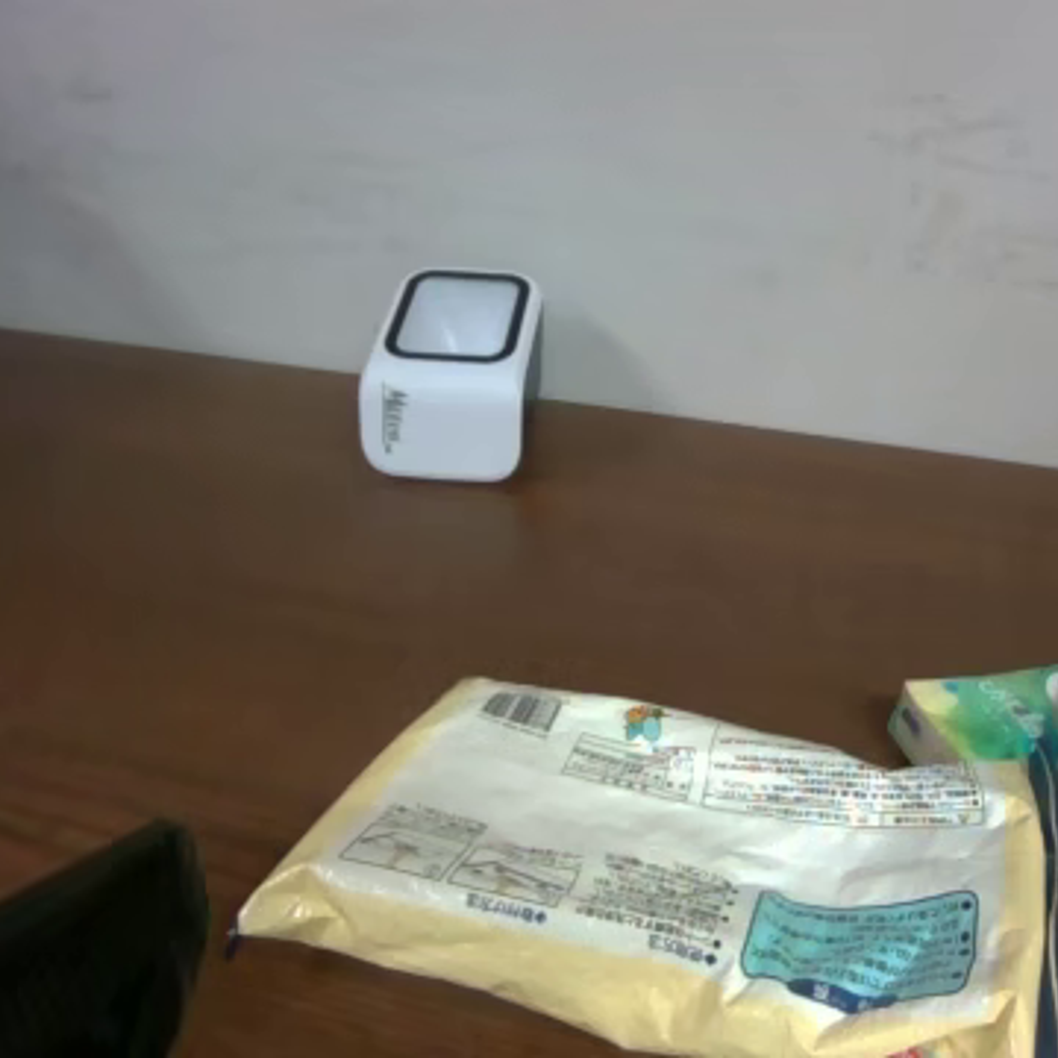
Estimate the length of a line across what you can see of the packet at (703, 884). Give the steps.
True size ≈ 20.3 cm
Edge pixels: (313, 827), (1049, 936)
Size in the image = √((1049 - 313)² + (936 - 827)²) = 744 px
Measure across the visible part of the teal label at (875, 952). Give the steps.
True size ≈ 5.7 cm
Edge pixels: (741, 954), (974, 951)
Size in the image = √((974 - 741)² + (954 - 951)²) = 233 px
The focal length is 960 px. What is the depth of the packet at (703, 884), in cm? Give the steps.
Depth = focal length · true size / size in the image = 960 · 20.3 / 744 = 26.2 cm
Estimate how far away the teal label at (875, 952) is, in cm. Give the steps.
Depth = focal length · true size / size in the image = 960 · 5.7 / 233 = 23.5 cm
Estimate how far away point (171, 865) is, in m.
0.089
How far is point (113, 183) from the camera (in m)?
0.657
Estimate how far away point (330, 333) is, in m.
0.677
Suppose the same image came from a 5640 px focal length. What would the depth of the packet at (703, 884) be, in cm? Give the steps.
Depth = focal length · true size / size in the image = 5640 · 20.3 / 744 = 153.9 cm
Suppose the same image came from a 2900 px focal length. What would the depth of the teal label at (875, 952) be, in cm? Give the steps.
Depth = focal length · true size / size in the image = 2900 · 5.7 / 233 = 70.9 cm
